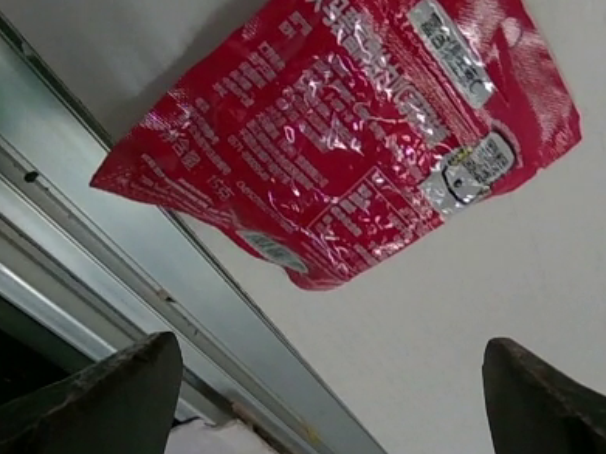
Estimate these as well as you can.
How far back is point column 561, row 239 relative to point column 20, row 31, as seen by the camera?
Close to 0.070 metres.

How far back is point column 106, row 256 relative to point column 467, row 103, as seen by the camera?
Close to 0.048 metres.

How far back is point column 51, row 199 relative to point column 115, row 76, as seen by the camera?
Close to 0.039 metres.

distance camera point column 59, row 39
Roughly 0.138 metres.

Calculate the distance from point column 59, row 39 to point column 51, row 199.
Straight line: 0.060 metres.

